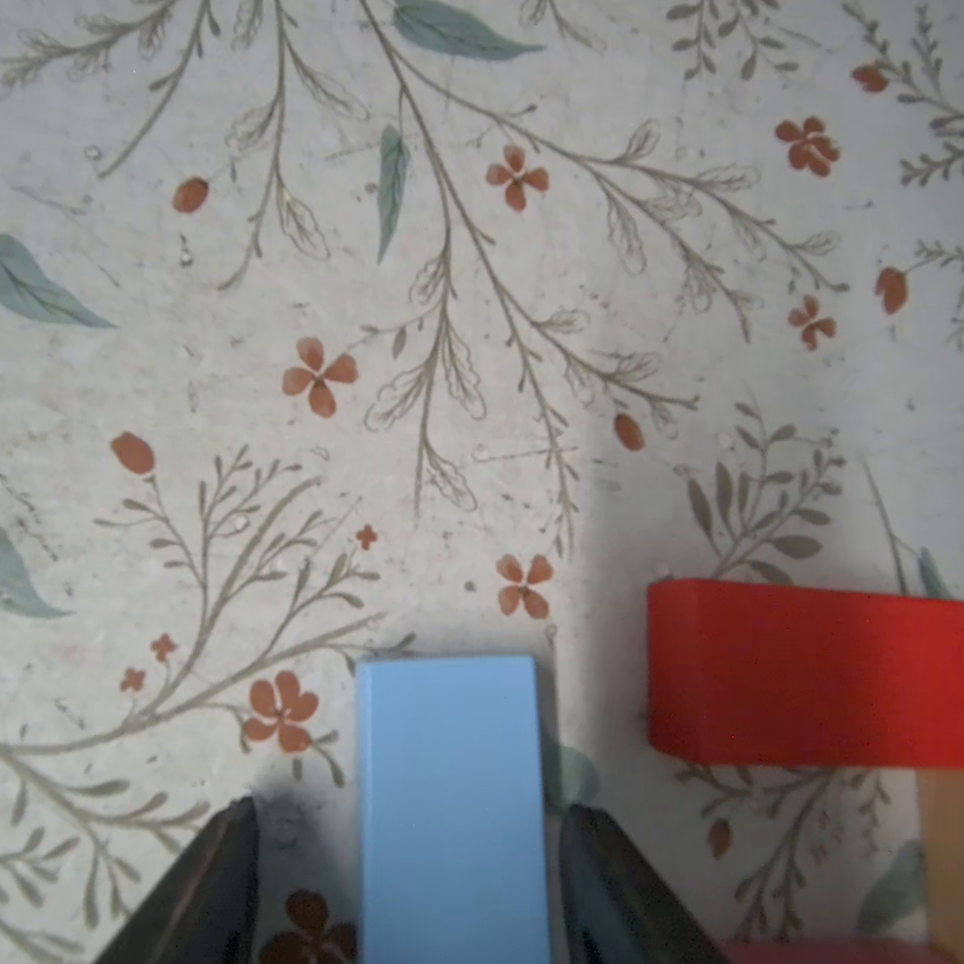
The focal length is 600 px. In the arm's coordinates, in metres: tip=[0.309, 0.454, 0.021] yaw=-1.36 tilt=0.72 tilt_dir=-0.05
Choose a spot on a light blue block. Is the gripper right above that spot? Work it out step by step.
Light blue block: at (451, 902)
Going straight down, the gripper lands at: (422, 842)
Error right in the picture ≈ 0.003 m
Error up in the picture ≈ -0.006 m
Picture right, in the arm's axes = (cos(yaw), sin(yaw)) = (cos(-1.36), sin(-1.36)) = (0.209, -0.978)
Picture up, in the arm's axes = (-sin(yaw), cos(yaw)) = (0.978, 0.209)
Move = error right · picture right + error up · picture up = 0.003 · (0.209, -0.978) + (-0.006) · (0.978, 0.209) = (-0.005, -0.004) m
Goal = tip + move = (0.309, 0.454) + (-0.005, -0.004) = (0.304, 0.450) m
Length of the move = √((-0.005)² + (-0.004)²) = 0.006 m
Lined up (within 0.02 m)? 0.006 < 0.02, so yes
